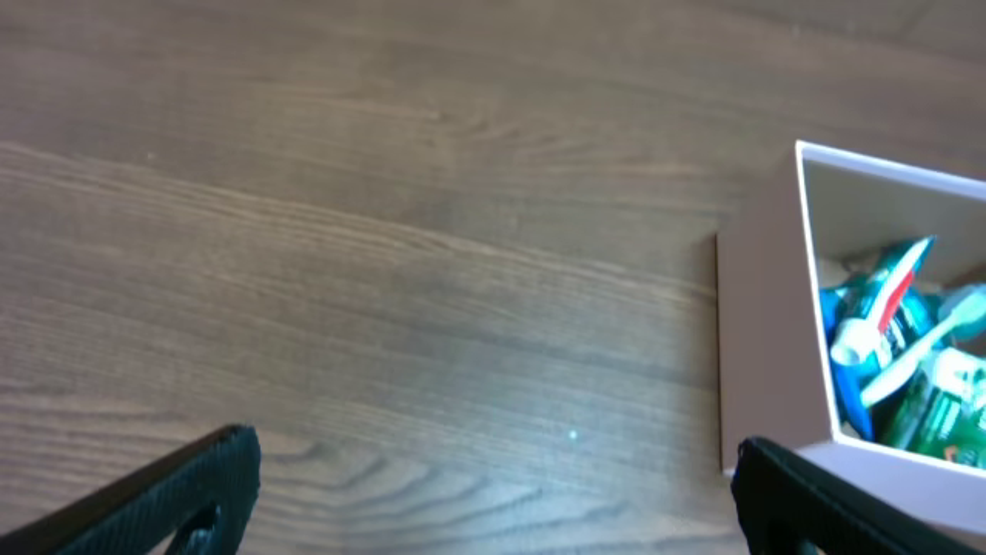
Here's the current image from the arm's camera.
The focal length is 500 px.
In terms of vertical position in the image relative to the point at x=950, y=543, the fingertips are further up.
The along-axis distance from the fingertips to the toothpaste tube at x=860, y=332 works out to 7 inches.
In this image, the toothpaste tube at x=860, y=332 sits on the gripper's right.
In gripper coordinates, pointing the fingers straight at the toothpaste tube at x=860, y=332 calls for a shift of 8 inches to the right and 3 inches down.
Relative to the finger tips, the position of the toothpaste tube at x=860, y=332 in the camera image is higher.
